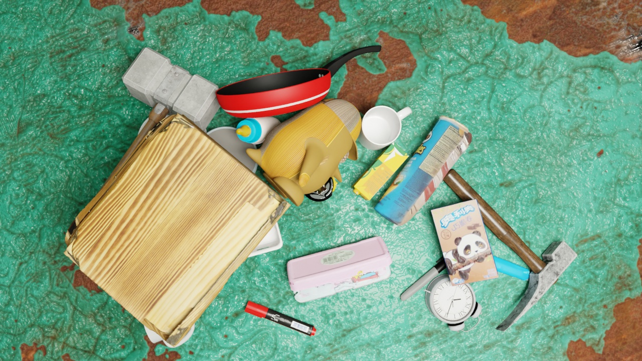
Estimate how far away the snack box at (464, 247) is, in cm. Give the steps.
Opposite edges: (453, 204), (475, 281)
Physical size parallel to the image plane ≈ 15.3 cm
Apparent size = √((475 - 453)² + (281 - 204)²) = 80 px
Focal length ≈ 460 px
Depth = focal length · physical size / apparent size = 460 · 15.3 / 80 = 88.0 cm
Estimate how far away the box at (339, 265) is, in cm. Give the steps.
Opposite edges: (289, 283), (390, 256)
Physical size parallel to the image plane ≈ 20.6 cm
Apparent size = √((390 - 289)² + (283 - 256)²) = 105 px
Depth = focal length · physical size / apparent size = 460 · 20.6 / 105 = 90.2 cm
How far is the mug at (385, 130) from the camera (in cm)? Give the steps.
Opposite edges: (365, 113), (410, 113)
Physical size parallel to the image plane ≈ 8.9 cm
Apparent size = 410 - 365 = 45 px
Depth = focal length · physical size / apparent size = 460 · 8.9 / 45 = 91.0 cm
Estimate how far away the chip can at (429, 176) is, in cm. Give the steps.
Opposite edges: (460, 123), (389, 220)
Physical size parallel to the image plane ≈ 23.7 cm
Apparent size = √((460 - 389)² + (220 - 123)²) = 120 px
Depth = focal length · physical size / apparent size = 460 · 23.7 / 120 = 90.8 cm
